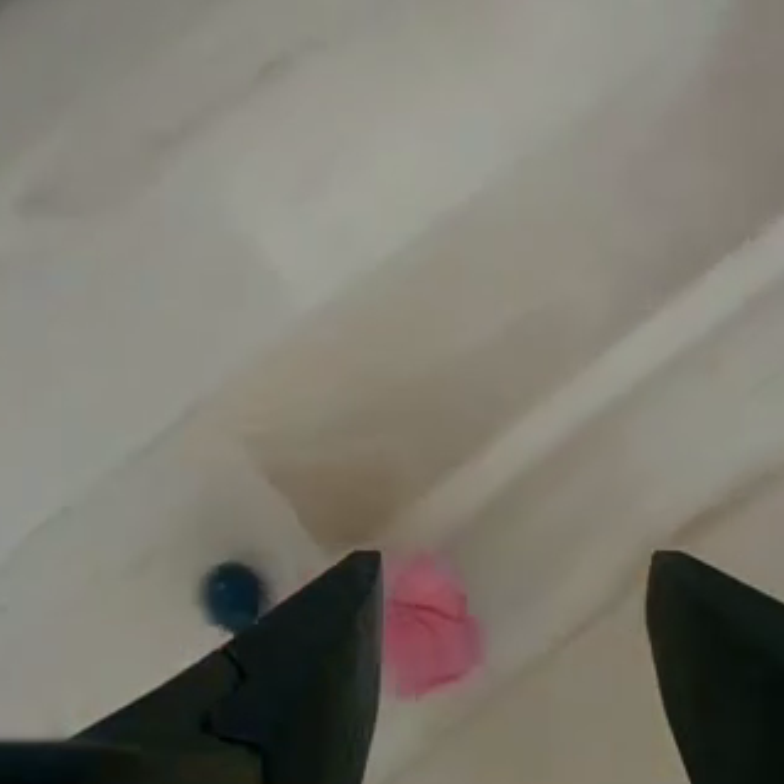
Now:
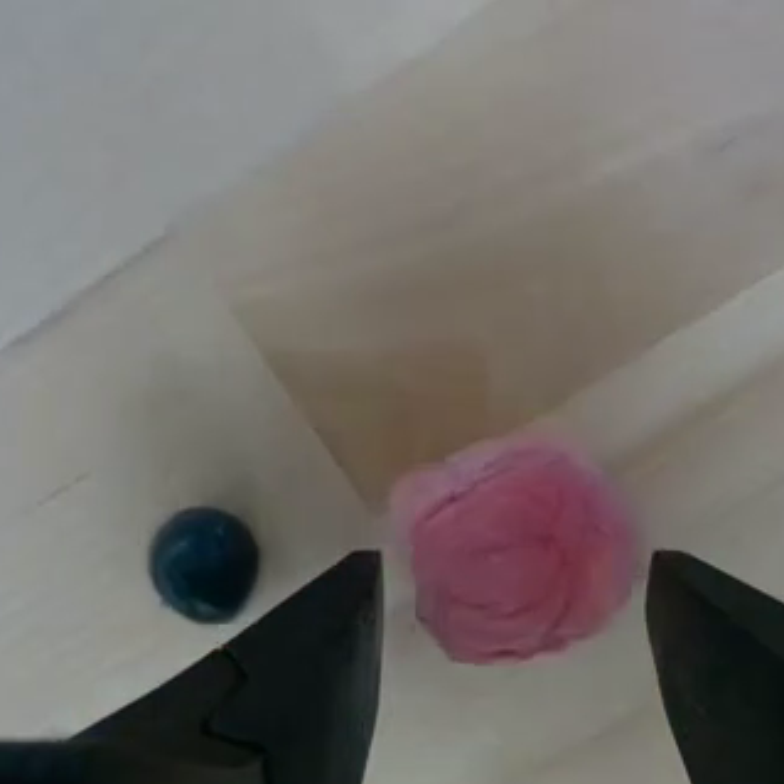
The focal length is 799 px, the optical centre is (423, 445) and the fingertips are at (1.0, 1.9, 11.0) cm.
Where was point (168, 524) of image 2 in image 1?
[209, 574]
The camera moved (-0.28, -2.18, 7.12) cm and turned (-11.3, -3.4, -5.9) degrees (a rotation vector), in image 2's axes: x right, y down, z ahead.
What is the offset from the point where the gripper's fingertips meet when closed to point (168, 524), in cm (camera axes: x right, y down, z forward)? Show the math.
Match in image 1: (209, 574)
Lens distortion: small
Without the rotation = (209, 574) rotated by (11.3, 3.4, 5.9) degrees = (257, 395)
Parallax in y = 395 - 524 = -129 px
Pixels from centre = 395 - 445 = -50 px
Depth = (focal length * move down - pixels from centre * move ahead) / parallax = (799 * (-2.18) - (-50) * 7.12) / (-129) = (-1741.82 - (-356)) / (-129) = -1385.82 / (-129) = 10.7 cm
Right of the camera = (x - centre x) * depth / focal length = (168 - 423) * 10.7 / 799 = -3.4 cm
Down from the camera = (y - centre y) * depth / focal length = (524 - 445) * 10.7 / 799 = 1.1 cm
Offset = (right, down, depth) - fingertips = (-3.4, 1.1, 10.7) - (1.0, 1.9, 11.0) = (-4.4, -0.8, -0.3) cm
Would the fingertips close on that exact spot? maybe
